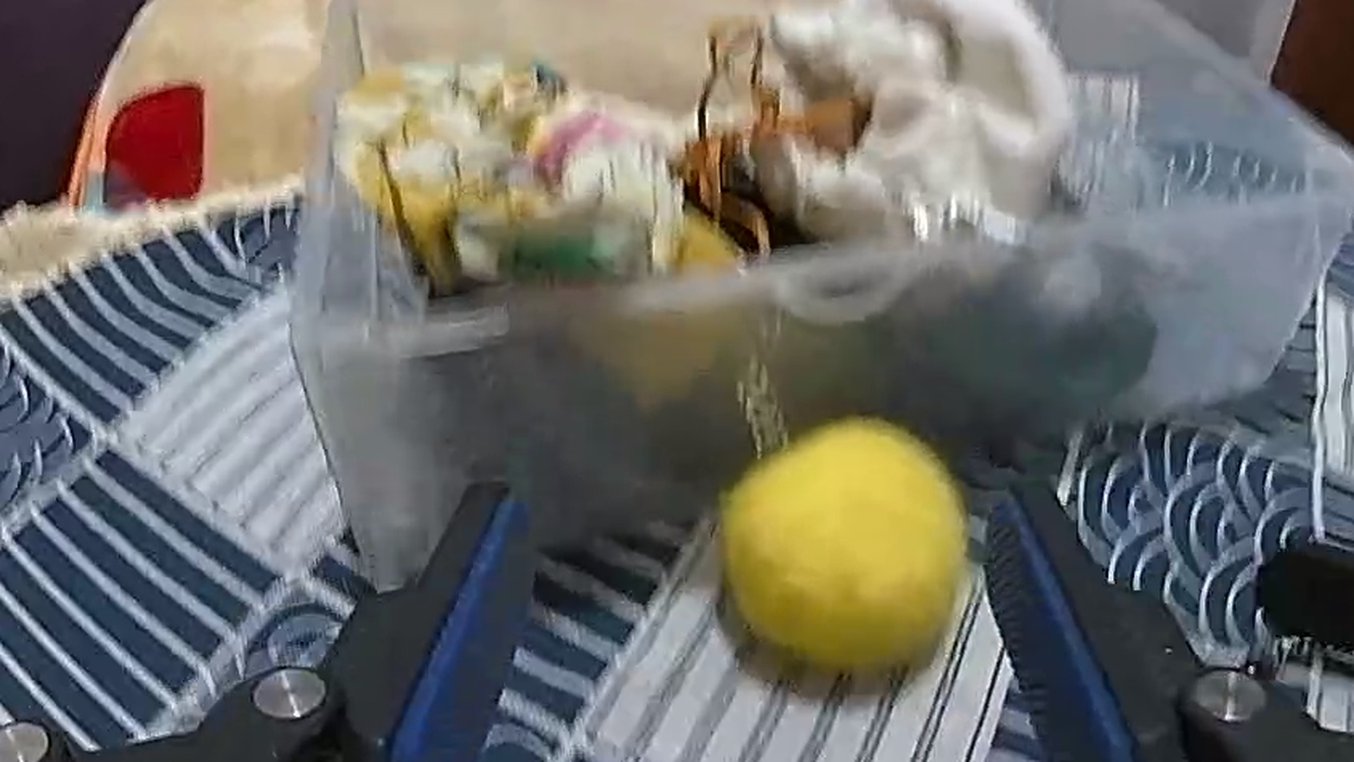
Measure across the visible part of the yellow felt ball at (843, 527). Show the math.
True size: about 4.8 cm
Opposite edges: (843, 422), (843, 669)
Size in the image = 669 - 422 = 247 px
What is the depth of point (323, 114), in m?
0.20
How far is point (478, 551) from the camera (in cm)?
10.1
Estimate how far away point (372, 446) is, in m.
0.16
